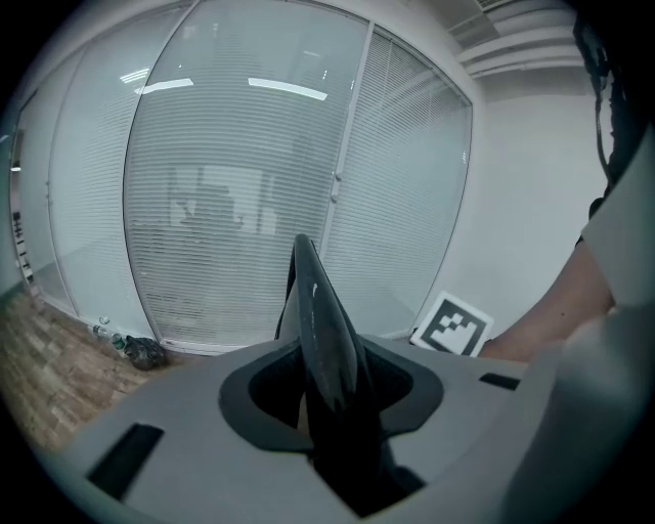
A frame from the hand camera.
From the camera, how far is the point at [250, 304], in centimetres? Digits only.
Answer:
82.1
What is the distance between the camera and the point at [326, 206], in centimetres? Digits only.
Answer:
75.5
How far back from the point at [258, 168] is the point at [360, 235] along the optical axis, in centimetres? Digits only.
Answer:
28.5
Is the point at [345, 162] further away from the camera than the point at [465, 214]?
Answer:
No.
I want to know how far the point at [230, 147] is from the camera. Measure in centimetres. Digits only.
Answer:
51.8
